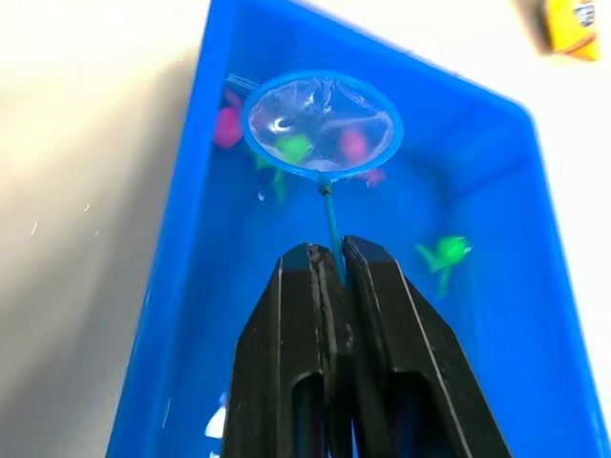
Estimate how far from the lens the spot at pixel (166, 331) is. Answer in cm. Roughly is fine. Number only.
11
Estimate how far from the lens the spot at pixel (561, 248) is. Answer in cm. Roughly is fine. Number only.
20
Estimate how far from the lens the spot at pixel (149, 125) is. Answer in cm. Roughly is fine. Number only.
20
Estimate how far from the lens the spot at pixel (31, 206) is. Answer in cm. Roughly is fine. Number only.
17
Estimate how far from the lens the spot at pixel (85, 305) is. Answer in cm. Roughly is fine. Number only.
16
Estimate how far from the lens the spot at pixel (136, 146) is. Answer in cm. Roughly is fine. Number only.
19
